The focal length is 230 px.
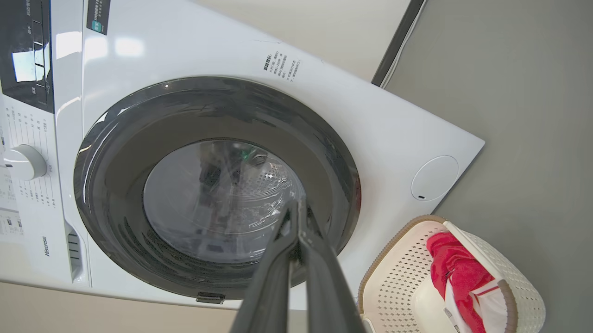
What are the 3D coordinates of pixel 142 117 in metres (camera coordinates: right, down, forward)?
(-0.198, -0.062, 0.290)

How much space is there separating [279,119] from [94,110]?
269 mm

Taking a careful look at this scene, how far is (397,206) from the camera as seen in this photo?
18.20 inches

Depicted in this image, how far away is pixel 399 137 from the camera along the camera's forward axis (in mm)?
384

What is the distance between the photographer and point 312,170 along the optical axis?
0.353 m

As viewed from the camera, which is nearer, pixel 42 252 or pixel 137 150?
pixel 137 150

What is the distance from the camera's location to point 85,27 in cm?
27.0

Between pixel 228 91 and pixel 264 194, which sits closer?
pixel 228 91

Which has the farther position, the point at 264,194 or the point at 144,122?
the point at 264,194

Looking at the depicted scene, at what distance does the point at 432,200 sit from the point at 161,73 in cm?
52.1

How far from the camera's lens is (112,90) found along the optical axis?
30.8 centimetres

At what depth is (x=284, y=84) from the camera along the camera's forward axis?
12.82 inches

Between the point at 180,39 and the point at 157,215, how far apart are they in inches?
11.85

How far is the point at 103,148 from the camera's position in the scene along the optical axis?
30.2cm

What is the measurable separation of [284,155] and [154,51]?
219 mm

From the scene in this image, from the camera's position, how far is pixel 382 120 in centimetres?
36.6

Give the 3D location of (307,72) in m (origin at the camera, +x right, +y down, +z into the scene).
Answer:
(0.016, -0.132, 0.321)
